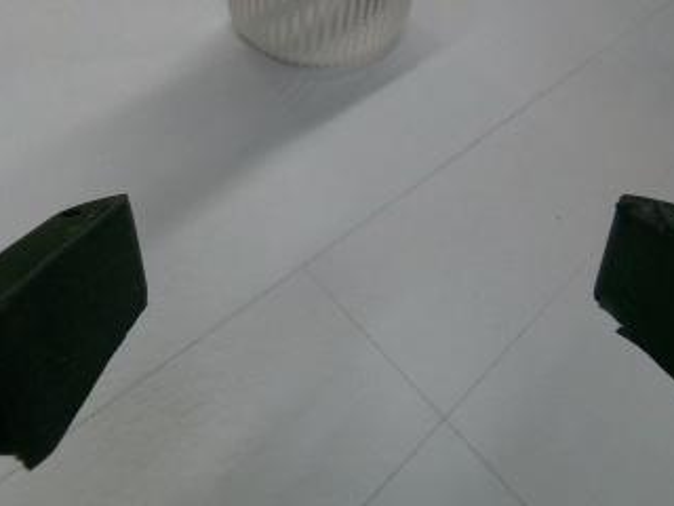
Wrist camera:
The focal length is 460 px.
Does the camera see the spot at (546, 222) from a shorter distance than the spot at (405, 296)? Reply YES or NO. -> NO
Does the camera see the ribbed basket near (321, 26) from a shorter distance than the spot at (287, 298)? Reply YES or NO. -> NO
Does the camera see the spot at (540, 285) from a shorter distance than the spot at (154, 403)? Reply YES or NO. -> NO
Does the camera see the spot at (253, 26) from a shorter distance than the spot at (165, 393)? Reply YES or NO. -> NO
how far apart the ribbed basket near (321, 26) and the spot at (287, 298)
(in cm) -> The distance is about 16.0 cm.
